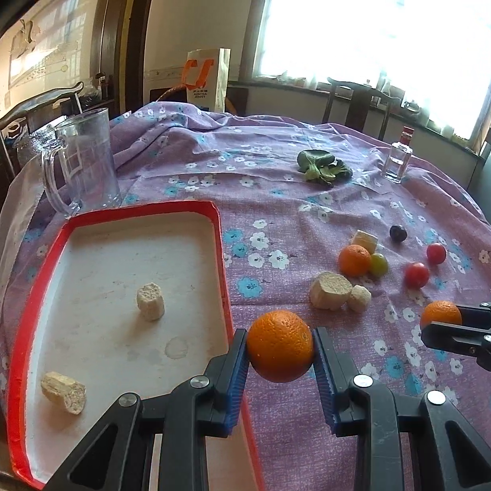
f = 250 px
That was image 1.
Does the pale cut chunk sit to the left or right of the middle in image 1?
right
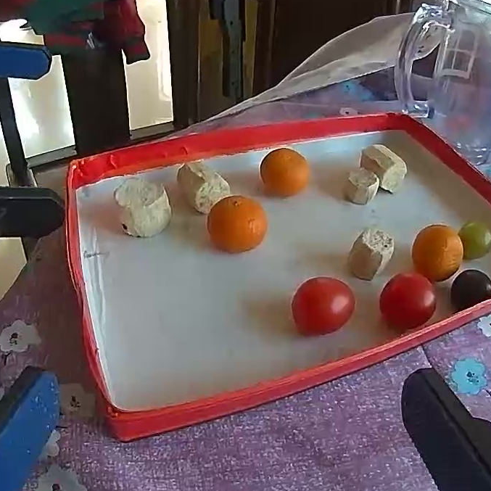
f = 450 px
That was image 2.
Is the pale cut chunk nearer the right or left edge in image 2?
left
